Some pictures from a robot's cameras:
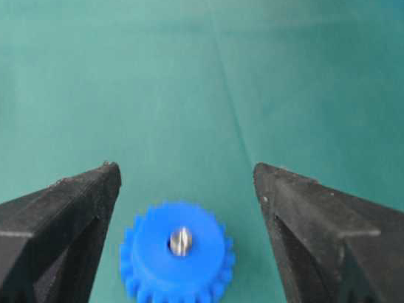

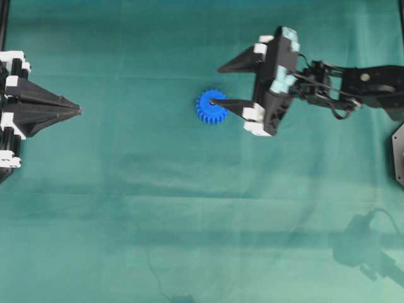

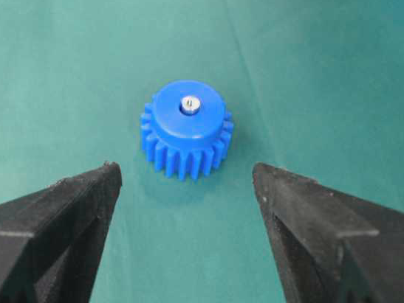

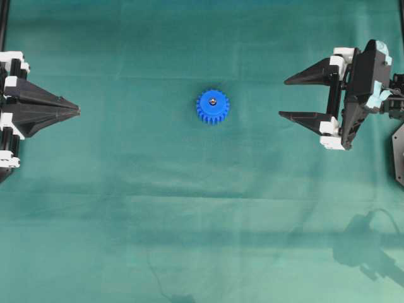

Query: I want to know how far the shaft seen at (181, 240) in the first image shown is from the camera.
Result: It's roughly 25.1 centimetres from the lens.
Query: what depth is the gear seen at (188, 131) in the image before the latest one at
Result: The depth is 31.0 centimetres.
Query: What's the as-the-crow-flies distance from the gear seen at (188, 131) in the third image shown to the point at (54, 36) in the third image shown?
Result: Best guess: 16.9 centimetres.
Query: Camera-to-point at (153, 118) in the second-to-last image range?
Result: I'd estimate 31.6 centimetres.
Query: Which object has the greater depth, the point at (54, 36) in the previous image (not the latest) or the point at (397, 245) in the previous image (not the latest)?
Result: The point at (54, 36) in the previous image (not the latest) is farther.
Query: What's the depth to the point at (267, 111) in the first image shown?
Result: 36.1 centimetres from the camera.
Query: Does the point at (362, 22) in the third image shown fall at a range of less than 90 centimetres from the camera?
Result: Yes.
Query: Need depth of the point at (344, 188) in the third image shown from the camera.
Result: It's 35.3 centimetres away.
